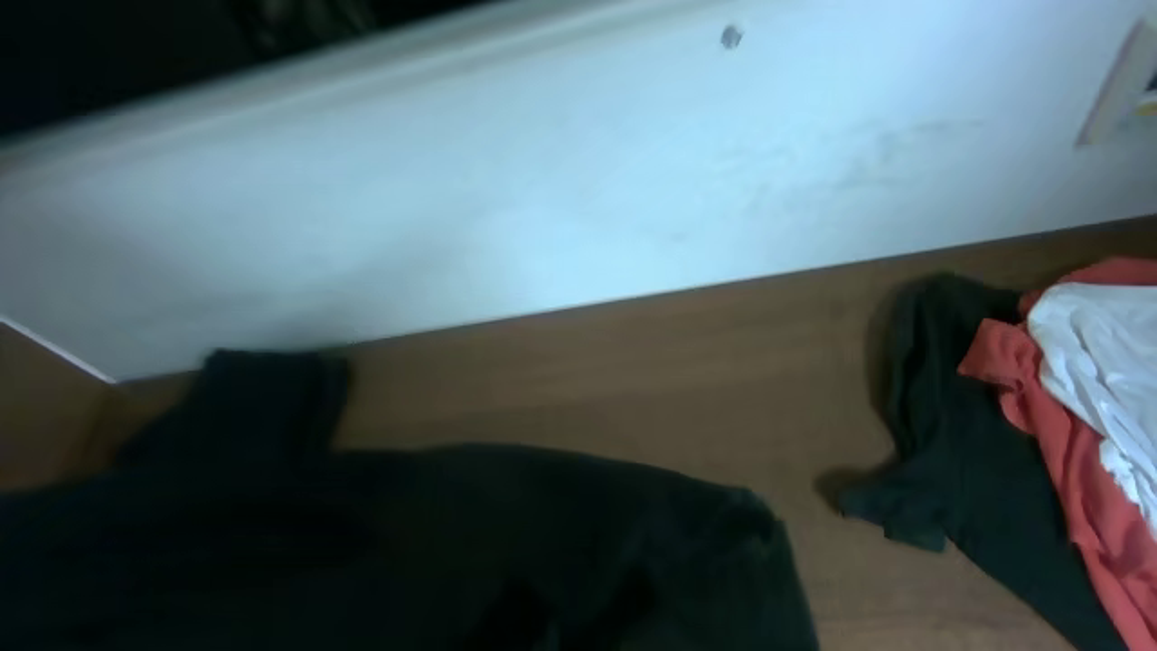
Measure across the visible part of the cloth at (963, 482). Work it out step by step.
Actual size ≈ 18.0 cm
Edge pixels: (853, 516), (1039, 459)
Size in the image = √((1039 − 853)² + (516 − 459)²) = 195 px
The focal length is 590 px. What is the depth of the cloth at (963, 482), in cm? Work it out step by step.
Distance from the camera = focal length × actual size / size in the image = 590 × 18.0 / 195 = 54.5 cm
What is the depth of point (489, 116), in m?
0.594
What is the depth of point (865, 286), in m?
0.718
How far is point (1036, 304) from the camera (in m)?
0.593
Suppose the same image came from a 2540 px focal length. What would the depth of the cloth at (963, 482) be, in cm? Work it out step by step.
Distance from the camera = focal length × actual size / size in the image = 2540 × 18.0 / 195 = 234.5 cm
